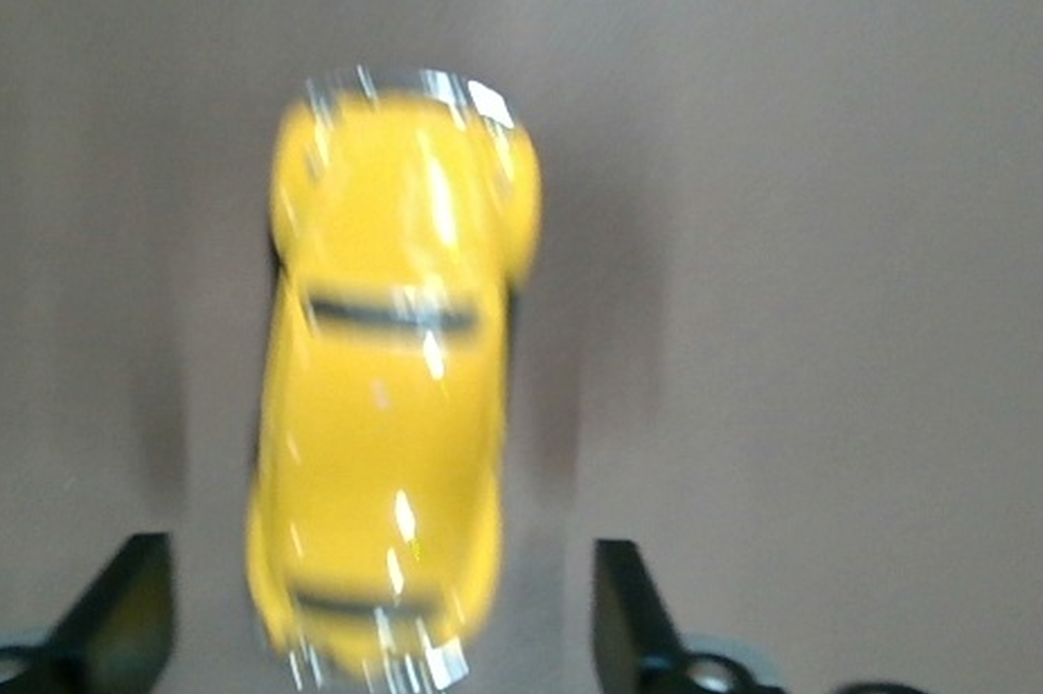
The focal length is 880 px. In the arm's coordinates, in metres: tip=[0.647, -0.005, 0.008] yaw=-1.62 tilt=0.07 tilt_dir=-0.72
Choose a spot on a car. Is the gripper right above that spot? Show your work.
Car: pixel (393, 411)
Going straight down, the gripper lands at: (389, 571)
Offset right in the picture: about 0.001 m
Offset up in the picture: about 0.037 m
Picture right, in the arm's axes = (cos(yaw), sin(yaw)) = (cos(-1.62), sin(-1.62)) = (-0.049, -0.999)
Picture up, in the arm's axes = (-sin(yaw), cos(yaw)) = (0.999, -0.049)
Move = offset right * picture right + offset up * picture up = 0.001 * (-0.049, -0.999) + 0.037 * (0.999, -0.049) = (0.037, -0.003) m
Goal = tip + move = (0.647, -0.005) + (0.037, -0.003) = (0.684, -0.008) m
Distance to move = sqrt(0.037^2 + (-0.003)^2) = 0.037 m
Lined up (within 0.02 m)? 0.037 >= 0.02, so no
